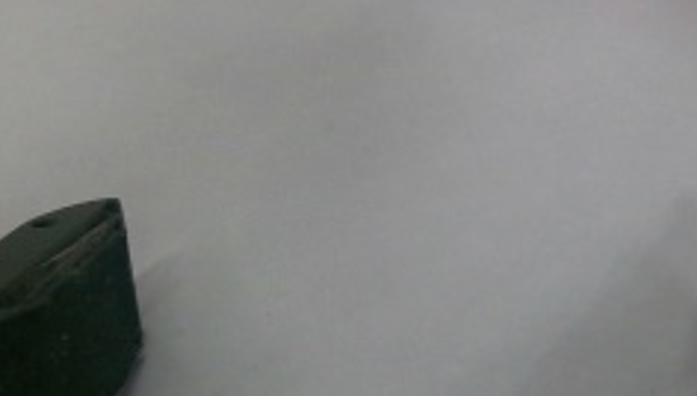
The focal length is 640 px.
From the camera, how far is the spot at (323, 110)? The depth is 118 mm.
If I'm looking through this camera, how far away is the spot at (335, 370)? 96 mm from the camera.
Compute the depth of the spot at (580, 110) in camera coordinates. The depth is 118 mm.
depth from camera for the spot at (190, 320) The spot at (190, 320) sits about 100 mm away.
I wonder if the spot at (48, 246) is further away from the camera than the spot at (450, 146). No.
